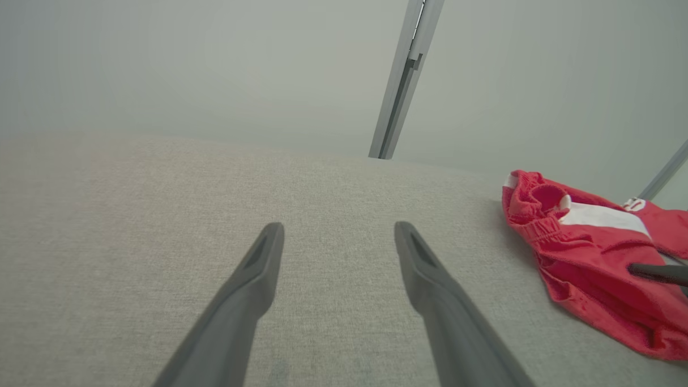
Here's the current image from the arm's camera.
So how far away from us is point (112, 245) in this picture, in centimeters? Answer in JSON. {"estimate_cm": 19.7}
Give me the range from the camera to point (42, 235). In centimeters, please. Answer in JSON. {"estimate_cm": 19.2}
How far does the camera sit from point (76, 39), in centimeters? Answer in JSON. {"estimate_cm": 47.8}
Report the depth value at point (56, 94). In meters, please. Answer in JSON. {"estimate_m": 0.524}
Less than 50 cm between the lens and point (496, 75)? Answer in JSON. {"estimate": false}
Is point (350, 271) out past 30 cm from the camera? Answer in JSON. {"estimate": false}
